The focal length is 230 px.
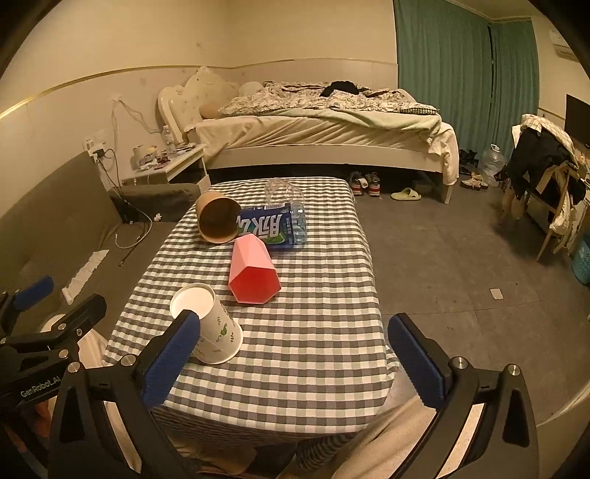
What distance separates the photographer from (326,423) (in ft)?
0.57

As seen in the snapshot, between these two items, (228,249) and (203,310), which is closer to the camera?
(203,310)

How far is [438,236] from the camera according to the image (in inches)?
45.85

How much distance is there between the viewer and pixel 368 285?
311 millimetres

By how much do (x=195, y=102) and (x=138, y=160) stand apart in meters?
0.81

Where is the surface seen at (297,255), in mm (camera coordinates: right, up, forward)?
(4, -13, 369)

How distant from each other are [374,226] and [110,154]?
63.60 inches

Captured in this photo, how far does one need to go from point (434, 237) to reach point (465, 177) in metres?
1.32

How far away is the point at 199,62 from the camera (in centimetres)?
151.1

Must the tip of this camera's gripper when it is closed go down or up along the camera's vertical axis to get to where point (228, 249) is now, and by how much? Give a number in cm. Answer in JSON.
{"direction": "up", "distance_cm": 3.2}

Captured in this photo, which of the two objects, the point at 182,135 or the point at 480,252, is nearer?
the point at 480,252

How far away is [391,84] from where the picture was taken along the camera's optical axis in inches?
80.78

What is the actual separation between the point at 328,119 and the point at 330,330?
4.391 ft

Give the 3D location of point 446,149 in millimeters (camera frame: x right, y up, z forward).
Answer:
(1005, 651, 1168)

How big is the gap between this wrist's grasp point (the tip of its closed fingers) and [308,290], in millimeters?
187

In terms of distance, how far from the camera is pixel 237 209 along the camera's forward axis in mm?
401

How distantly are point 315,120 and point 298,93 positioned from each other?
79.2 centimetres

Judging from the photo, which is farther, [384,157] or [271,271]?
[384,157]

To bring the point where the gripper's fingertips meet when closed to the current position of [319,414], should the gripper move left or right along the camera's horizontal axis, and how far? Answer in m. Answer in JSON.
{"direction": "right", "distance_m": 0.023}

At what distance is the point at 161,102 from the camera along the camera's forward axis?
113.8 cm

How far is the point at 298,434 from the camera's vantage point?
0.17m

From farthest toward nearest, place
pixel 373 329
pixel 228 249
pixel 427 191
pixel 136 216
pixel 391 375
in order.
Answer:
pixel 427 191 > pixel 136 216 > pixel 228 249 > pixel 373 329 > pixel 391 375

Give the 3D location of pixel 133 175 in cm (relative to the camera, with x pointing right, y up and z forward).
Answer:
(-94.0, 41.9, 103.3)

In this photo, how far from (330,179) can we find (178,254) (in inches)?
16.76

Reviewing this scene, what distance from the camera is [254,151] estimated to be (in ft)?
4.62

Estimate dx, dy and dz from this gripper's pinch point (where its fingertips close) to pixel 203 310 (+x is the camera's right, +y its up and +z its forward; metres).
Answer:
(-0.091, -0.025, 0.076)

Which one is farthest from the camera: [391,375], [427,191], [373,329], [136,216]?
[427,191]
